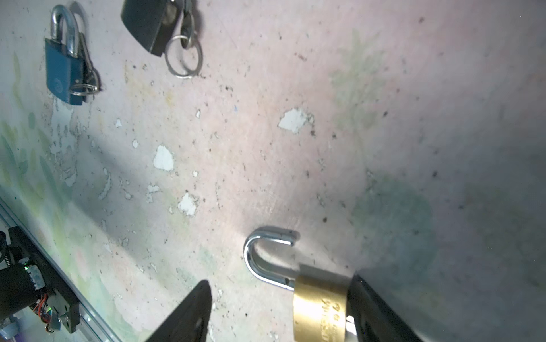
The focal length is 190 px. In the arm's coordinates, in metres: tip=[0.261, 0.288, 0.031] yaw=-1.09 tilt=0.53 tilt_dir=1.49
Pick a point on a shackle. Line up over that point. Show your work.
Shackle: pixel (266, 254)
Spot straight below the gripper: (289, 267)
Gap right in the image ~ -0.015 m
Gap up in the image ~ 0.004 m
Image right, in the arm's axes = (cos(yaw), sin(yaw)) = (cos(-1.09), sin(-1.09)) = (0.462, -0.887)
Image up, in the arm's axes = (-sin(yaw), cos(yaw)) = (0.887, 0.462)
Move = gap right * image right + gap up * image up = -0.015 * (0.462, -0.887) + 0.004 * (0.887, 0.462) = (-0.003, 0.015) m
Target = tip + move = (0.261, 0.288) + (-0.003, 0.015) = (0.258, 0.303) m
Length of the move = sqrt((-0.003)**2 + 0.015**2) = 0.015 m
Already lined up (within 0.02 m)? 0.015 < 0.02, so yes
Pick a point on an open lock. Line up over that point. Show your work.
Open lock: pixel (320, 311)
Spot straight below the gripper: (289, 267)
Gap right in the image ~ 0.020 m
Gap up in the image ~ -0.011 m
Image right, in the arm's axes = (cos(yaw), sin(yaw)) = (cos(-1.09), sin(-1.09)) = (0.462, -0.887)
Image up, in the arm's axes = (-sin(yaw), cos(yaw)) = (0.887, 0.462)
Move = gap right * image right + gap up * image up = 0.020 * (0.462, -0.887) + (-0.011) * (0.887, 0.462) = (-0.001, -0.023) m
Target = tip + move = (0.261, 0.288) + (-0.001, -0.023) = (0.260, 0.265) m
Length of the move = sqrt((-0.001)**2 + (-0.023)**2) = 0.023 m
Already lined up (within 0.02 m)? 0.023 >= 0.02, so no
